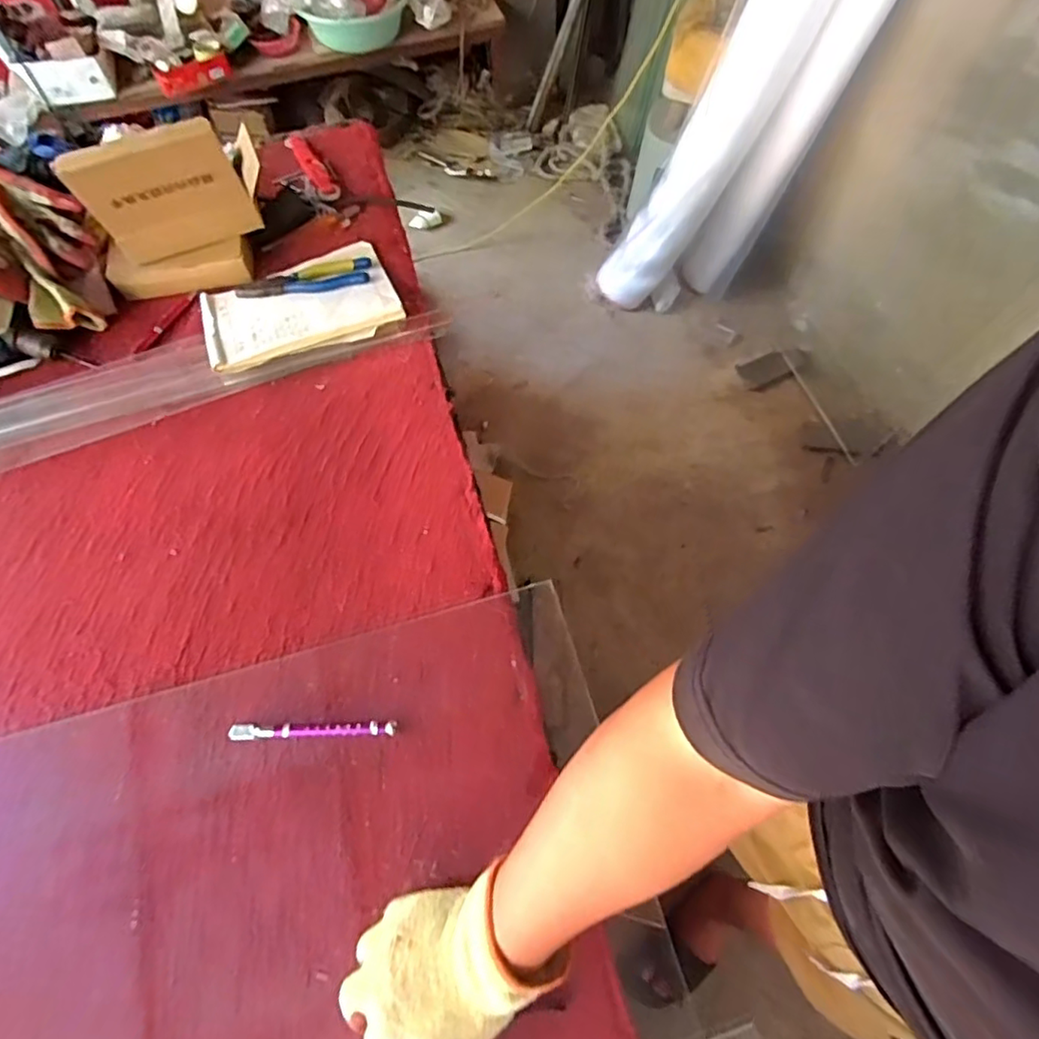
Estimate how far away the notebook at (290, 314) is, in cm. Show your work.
Edges: (204, 343), (391, 281)
Physical span parallel to the image plane: about 28.1 cm
Span in the image = sqrt((391 - 204)^2 + (343 - 281)^2) = 197 px
Focal length: about 590 px
Depth = focal length * physical span / span in the image = 590 * 28.1 / 197 = 84.2 cm
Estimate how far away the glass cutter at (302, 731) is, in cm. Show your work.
Edges: (227, 733), (396, 729)
Physical span parallel to the image plane: about 17.3 cm
Span in the image = sqrt((396 - 227)^2 + (733 - 729)^2) = 169 px
Depth = focal length * physical span / span in the image = 590 * 17.3 / 169 = 60.4 cm
